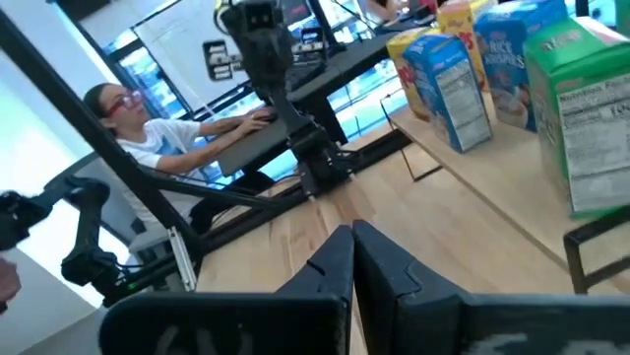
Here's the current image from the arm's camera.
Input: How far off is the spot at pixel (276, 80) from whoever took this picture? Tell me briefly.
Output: Close to 56cm.
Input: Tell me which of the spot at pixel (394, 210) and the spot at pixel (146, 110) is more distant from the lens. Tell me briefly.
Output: It's the spot at pixel (146, 110).
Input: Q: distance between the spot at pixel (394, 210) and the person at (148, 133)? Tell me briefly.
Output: approx 128cm
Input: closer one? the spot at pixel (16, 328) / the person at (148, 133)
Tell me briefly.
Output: The nearer one is the person at (148, 133).
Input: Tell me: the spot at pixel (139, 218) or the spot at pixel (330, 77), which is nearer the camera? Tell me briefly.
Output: The closer one is the spot at pixel (330, 77).
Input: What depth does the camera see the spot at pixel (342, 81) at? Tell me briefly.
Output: Roughly 110cm from the viewpoint.
